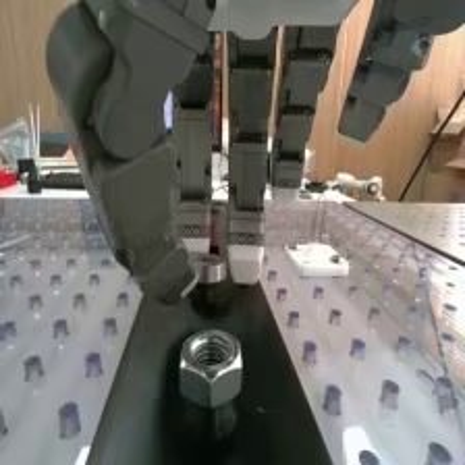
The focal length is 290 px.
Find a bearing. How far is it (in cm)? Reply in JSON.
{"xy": [210, 268], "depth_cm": 14.4}
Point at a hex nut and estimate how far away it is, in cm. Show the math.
Position in the image: (210, 368)
Edges: (179, 369), (241, 369)
Size in pixels = 241 − 179 = 62 px
Real size ≈ 1.8 cm
Distance = focal length × real size / size in pixels = 290 × 1.8 / 62 = 8.4 cm
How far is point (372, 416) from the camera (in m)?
0.101
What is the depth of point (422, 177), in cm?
292.7
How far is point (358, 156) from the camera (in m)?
2.727
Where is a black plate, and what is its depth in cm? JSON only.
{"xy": [272, 389], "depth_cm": 9.9}
